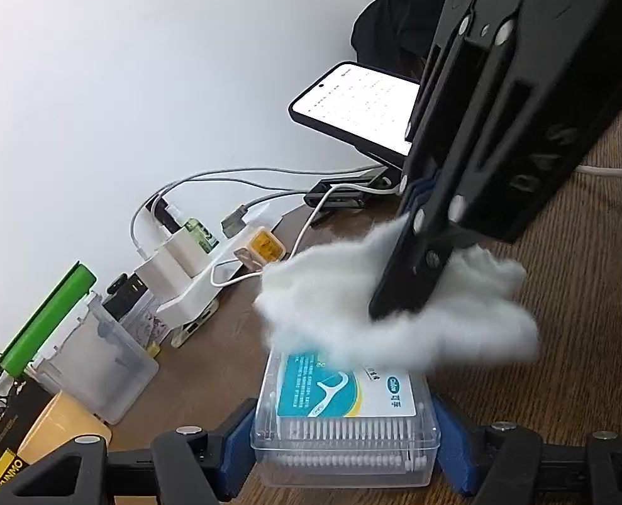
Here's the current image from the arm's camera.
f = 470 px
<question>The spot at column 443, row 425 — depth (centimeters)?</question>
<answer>12.6 centimeters.</answer>
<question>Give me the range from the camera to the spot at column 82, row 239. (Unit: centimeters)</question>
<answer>66.3 centimeters.</answer>
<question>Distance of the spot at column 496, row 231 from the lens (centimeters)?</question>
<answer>12.2 centimeters.</answer>
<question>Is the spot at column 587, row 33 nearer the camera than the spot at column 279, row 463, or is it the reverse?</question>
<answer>The spot at column 587, row 33.</answer>
